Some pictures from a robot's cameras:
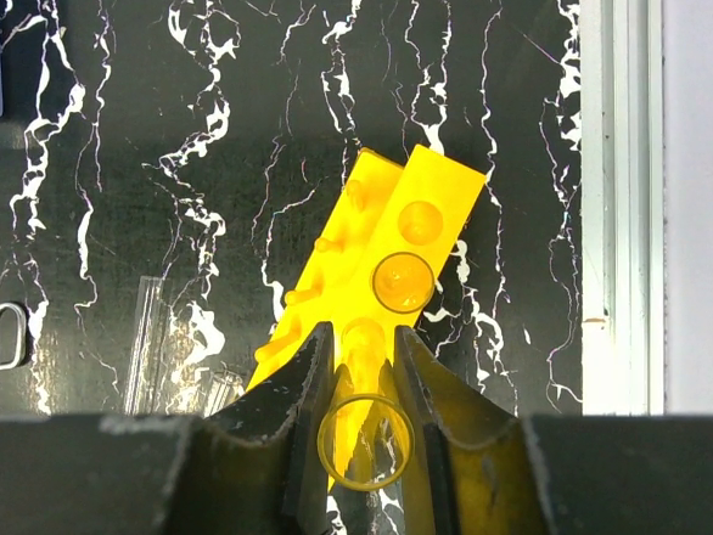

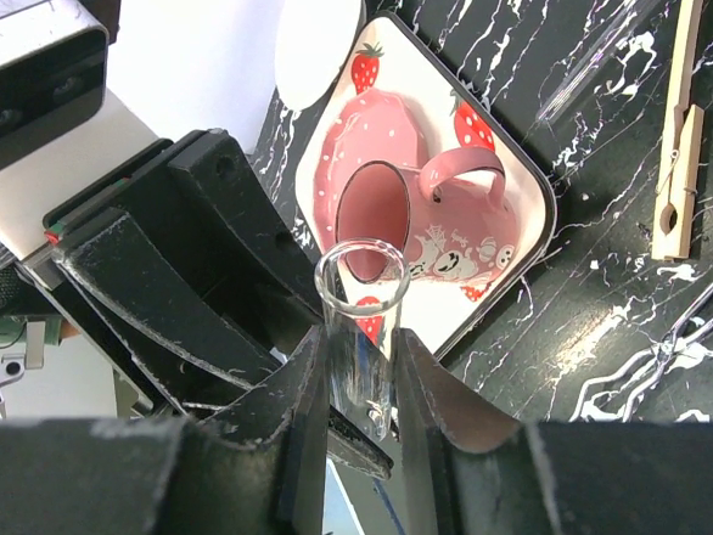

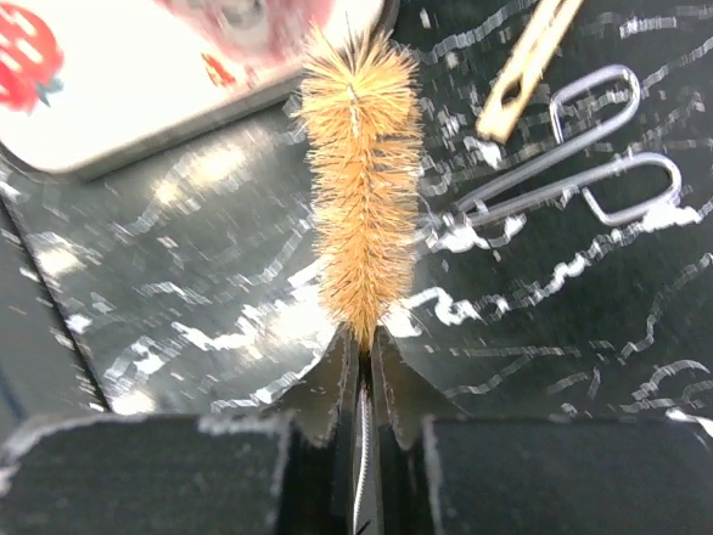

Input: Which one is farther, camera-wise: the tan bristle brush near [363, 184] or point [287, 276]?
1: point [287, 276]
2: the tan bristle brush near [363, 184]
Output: 1
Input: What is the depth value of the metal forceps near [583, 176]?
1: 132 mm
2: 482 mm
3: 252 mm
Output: 3
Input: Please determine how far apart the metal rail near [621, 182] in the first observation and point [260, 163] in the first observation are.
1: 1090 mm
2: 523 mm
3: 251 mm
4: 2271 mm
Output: 3
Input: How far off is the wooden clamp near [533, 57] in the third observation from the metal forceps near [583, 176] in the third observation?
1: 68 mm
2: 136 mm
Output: 1
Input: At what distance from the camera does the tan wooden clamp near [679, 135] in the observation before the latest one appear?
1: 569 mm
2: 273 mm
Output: 2
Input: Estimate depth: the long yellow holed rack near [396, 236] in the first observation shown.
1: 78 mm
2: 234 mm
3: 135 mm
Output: 2
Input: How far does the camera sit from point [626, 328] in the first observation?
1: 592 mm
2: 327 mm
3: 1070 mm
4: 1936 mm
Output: 2
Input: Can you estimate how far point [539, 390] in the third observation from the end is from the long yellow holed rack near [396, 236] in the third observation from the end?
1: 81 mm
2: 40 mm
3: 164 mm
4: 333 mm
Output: 3
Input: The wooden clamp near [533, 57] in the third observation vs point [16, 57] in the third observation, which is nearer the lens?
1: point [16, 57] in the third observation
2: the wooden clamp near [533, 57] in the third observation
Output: 2
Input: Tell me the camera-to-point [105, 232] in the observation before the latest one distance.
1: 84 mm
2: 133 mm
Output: 2
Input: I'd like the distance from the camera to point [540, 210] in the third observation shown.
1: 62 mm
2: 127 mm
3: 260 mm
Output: 3
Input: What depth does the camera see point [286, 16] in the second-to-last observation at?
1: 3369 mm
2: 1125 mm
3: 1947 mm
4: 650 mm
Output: 4
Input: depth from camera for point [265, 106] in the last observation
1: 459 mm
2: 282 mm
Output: 2
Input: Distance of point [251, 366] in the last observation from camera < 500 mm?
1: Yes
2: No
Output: 1
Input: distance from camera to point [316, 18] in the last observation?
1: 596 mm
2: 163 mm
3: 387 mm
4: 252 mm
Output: 4
